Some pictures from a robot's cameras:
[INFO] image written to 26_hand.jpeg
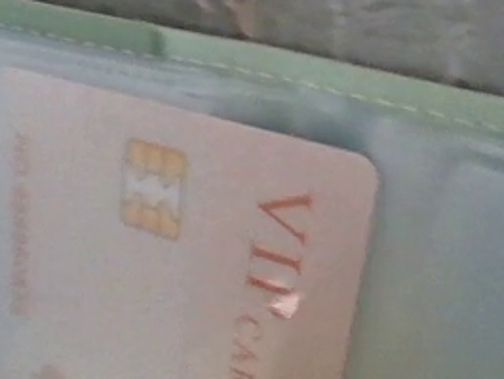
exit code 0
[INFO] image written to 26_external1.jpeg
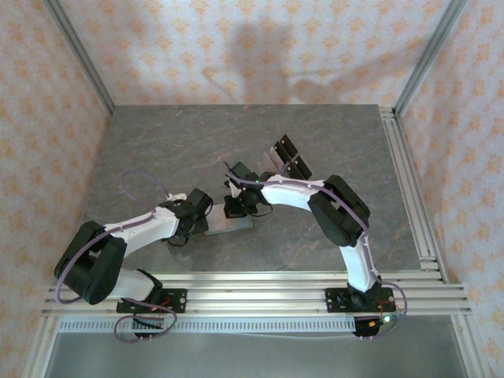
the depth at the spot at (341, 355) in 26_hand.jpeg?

The depth of the spot at (341, 355) in 26_hand.jpeg is 8.9 cm.

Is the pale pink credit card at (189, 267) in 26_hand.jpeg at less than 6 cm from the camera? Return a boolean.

false

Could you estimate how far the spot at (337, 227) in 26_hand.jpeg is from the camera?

Looking through the camera, the spot at (337, 227) in 26_hand.jpeg is about 8.6 cm away.

